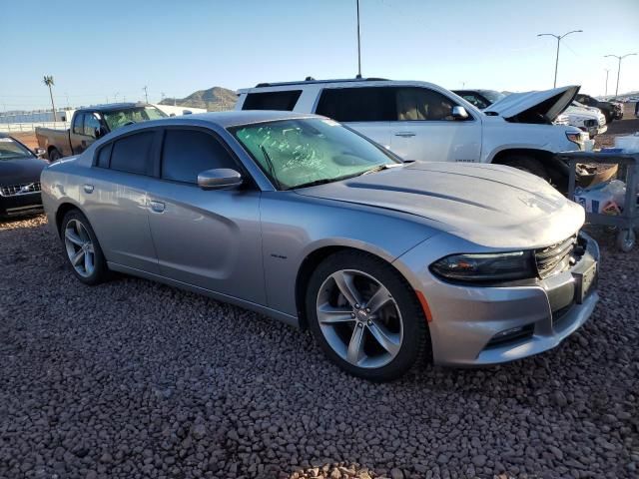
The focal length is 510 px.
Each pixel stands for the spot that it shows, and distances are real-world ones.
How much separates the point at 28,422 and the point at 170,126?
7.73ft

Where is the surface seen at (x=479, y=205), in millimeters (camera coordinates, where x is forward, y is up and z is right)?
(2957, 200, 932)

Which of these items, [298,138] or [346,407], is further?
[298,138]

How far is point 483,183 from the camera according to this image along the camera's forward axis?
3.42 meters

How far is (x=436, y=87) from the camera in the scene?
23.8 feet

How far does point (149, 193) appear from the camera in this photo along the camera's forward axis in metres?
4.01

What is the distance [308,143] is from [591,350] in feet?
7.88

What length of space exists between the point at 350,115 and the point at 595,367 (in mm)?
5394

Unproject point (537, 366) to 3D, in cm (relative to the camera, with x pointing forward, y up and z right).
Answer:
(304, -76, 131)

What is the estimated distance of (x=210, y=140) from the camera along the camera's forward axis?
3766 mm

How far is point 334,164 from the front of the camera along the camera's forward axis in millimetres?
3777

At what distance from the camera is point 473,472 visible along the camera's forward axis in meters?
2.25

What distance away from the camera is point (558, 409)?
266cm

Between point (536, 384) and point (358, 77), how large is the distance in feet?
20.2

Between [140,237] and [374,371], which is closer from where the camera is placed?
[374,371]

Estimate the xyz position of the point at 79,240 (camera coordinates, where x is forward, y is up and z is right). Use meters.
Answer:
(5.01, -0.01, -2.37)

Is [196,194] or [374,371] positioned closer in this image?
[374,371]

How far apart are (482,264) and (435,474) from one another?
101 centimetres

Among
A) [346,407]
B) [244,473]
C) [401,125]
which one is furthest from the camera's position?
[401,125]

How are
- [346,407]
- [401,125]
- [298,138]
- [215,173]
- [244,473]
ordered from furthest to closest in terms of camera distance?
[401,125]
[298,138]
[215,173]
[346,407]
[244,473]

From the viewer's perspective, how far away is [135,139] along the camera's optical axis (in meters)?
4.43

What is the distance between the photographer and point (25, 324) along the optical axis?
414 cm

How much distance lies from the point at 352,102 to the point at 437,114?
1.26 metres
